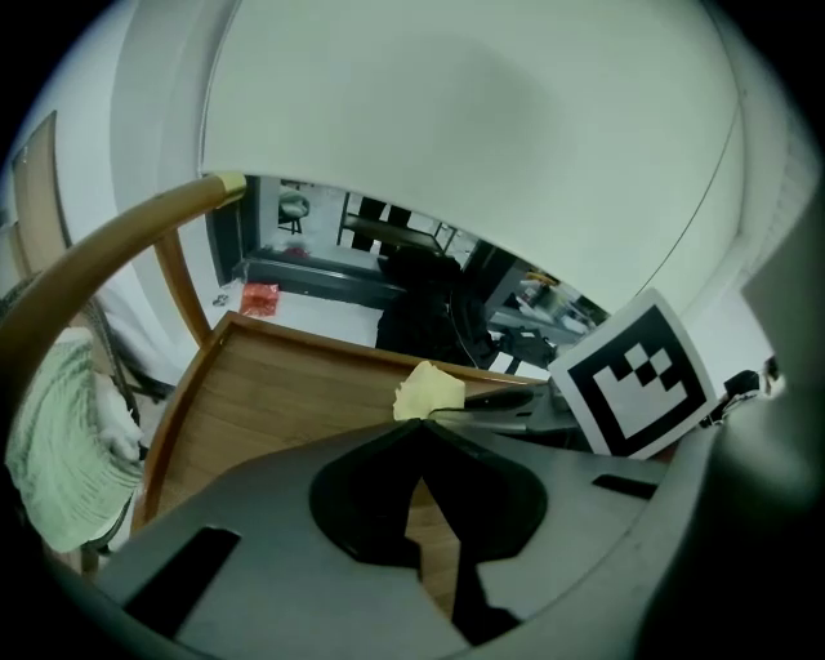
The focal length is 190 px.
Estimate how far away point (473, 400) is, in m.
0.180
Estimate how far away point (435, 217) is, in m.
0.400
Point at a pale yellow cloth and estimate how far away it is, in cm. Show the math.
Pixel: (428, 391)
Edge pixels: (397, 390), (464, 390)
Apparent size = 464 - 397 = 67 px
Physical size ~ 6.4 cm
Depth = focal length * physical size / apparent size = 190 * 6.4 / 67 = 18.1 cm
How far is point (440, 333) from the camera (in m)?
0.557
